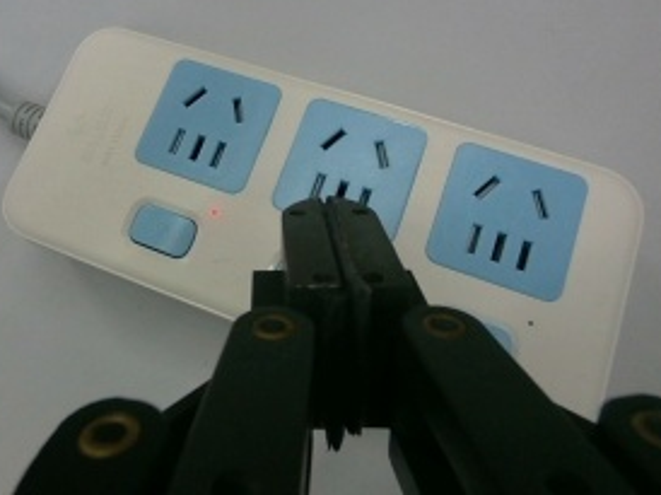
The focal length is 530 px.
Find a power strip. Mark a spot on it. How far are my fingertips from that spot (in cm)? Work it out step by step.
Where the fingertips would meet: at (327, 240), depth ≈ 11.4 cm
Power strip: at (186, 138), depth ≈ 14.9 cm
Ahead = object depth - fingertip depth = 14.9 - 11.4 = 3.5 cm
Right of the fingertips ≈ -3.7 cm
Down from the fingertips ≈ -2.7 cm
Distance = √(ahead² + right² + down²) = √(3.5² + (-3.7)² + (-2.7)²) = 5.8 cm
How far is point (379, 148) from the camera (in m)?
0.143
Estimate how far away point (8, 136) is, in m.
0.191
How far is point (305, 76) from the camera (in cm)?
18.6
